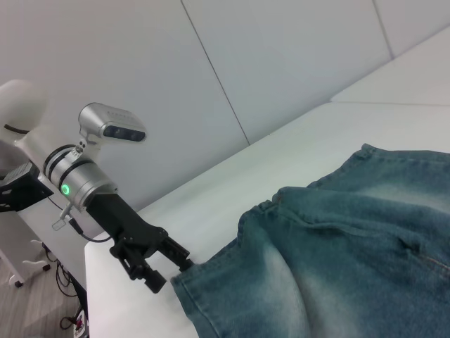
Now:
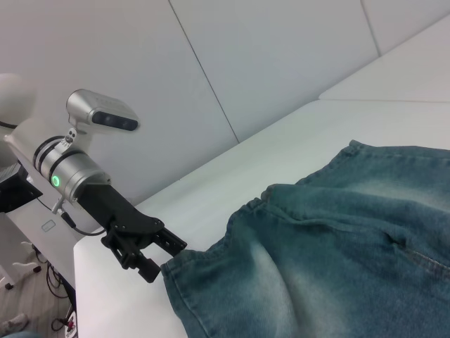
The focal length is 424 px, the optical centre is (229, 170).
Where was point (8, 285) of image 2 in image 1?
[17, 283]
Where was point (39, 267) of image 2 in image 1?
[49, 266]
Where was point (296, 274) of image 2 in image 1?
[308, 278]
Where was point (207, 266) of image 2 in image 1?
[218, 268]
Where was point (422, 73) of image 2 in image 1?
[435, 77]
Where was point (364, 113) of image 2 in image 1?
[376, 116]
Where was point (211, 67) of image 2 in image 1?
[222, 70]
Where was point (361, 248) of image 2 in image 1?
[374, 253]
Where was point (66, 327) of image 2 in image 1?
[74, 325]
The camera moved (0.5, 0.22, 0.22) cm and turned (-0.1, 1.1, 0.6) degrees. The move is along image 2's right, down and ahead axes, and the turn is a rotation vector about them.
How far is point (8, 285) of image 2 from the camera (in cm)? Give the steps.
In image 1: (17, 283)
Lens distortion: small
With the camera's turn undone = (17, 283) rotated by (0.1, -1.1, -0.6) degrees = (8, 286)
Shift in y = 286 - 285 = 1 px, too small to triangulate
Depth by eye ≈ 294.8 cm
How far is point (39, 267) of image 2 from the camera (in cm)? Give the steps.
In image 1: (49, 266)
Lens distortion: small
With the camera's turn undone = (49, 266) rotated by (0.1, -1.1, -0.6) degrees = (40, 268)
Shift in x = 40 - 39 = 1 px, too small to triangulate
Depth by eye ≈ 301.9 cm
